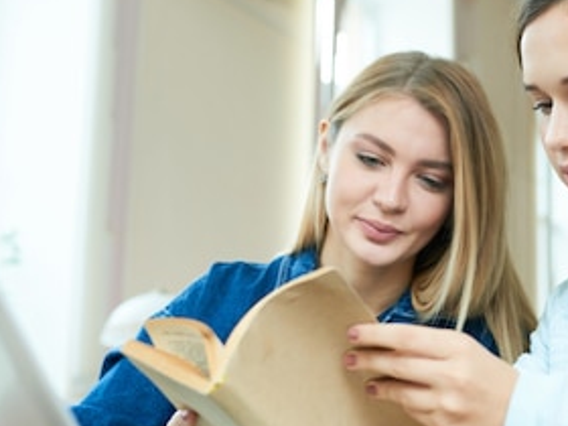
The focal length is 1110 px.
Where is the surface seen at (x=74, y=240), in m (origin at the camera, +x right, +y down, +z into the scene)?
(-0.60, 0.08, 3.29)

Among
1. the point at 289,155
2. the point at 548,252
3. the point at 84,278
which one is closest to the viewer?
the point at 84,278

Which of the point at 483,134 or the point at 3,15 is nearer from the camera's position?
the point at 483,134

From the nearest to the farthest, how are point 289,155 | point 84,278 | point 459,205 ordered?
1. point 459,205
2. point 84,278
3. point 289,155

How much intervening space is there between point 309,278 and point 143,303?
214 centimetres

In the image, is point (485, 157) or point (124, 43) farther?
point (124, 43)

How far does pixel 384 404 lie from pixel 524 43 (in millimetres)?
513

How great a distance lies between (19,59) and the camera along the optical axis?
3492mm

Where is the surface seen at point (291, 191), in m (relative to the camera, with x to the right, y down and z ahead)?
(0.03, -0.08, 4.26)

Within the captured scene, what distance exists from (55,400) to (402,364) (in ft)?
0.89

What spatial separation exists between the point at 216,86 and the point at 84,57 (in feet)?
2.05

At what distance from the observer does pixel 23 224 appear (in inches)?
133

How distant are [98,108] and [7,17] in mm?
475

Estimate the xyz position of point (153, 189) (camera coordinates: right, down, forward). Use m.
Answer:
(-0.41, -0.07, 3.58)

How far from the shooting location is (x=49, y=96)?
3.40 metres

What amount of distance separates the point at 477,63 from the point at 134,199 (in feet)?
9.05

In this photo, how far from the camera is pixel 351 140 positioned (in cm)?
155

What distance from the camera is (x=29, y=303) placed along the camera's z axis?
3343 mm

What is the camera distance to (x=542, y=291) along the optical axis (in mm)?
6644

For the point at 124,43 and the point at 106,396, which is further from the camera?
the point at 124,43

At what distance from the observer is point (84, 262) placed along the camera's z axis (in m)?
3.29

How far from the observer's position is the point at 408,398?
0.80 meters

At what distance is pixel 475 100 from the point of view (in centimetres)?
155
